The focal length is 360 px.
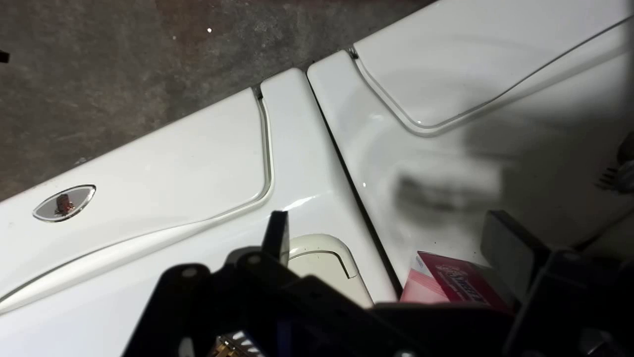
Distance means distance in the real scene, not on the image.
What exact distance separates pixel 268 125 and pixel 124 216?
0.213 meters

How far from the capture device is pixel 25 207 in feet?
1.563

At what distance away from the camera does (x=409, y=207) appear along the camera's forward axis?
41.1 centimetres

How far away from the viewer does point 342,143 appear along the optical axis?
41.3cm

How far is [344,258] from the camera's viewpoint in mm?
416

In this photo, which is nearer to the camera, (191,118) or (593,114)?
(593,114)

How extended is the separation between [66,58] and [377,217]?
48.48 inches

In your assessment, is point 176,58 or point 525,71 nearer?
point 525,71

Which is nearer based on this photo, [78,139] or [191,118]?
[191,118]

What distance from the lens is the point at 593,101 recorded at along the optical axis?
381 mm

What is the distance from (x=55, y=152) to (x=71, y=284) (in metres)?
1.022

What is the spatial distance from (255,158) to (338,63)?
14.6cm

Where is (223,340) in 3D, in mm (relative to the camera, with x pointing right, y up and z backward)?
(-116, -192, -436)

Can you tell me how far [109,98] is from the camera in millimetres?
1205

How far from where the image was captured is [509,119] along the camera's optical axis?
39.1cm

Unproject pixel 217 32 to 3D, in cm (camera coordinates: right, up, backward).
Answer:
(-31.7, 45.9, -112.6)

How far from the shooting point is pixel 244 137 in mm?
433

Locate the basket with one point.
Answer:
(225, 349)
